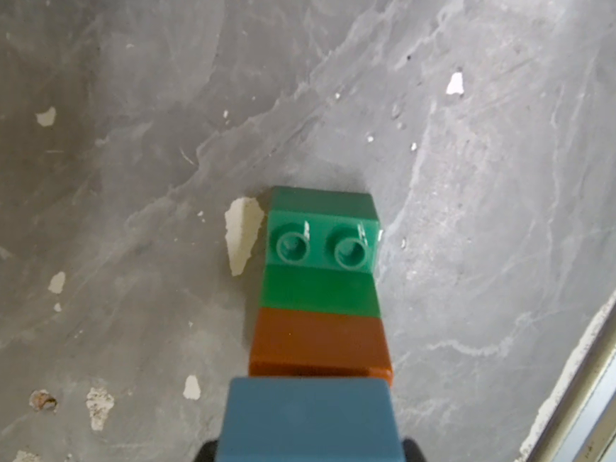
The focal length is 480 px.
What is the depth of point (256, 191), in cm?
14.9
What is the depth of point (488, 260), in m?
0.155
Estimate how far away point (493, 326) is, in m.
0.164
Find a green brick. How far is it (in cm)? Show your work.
Location: (324, 226)
Edges: (267, 225), (378, 233)
Apparent size = √((378 - 267)² + (233 - 225)²) = 111 px
Actual size ≈ 3.1 cm
Distance = focal length × actual size / apparent size = 480 × 3.1 / 111 = 13.4 cm
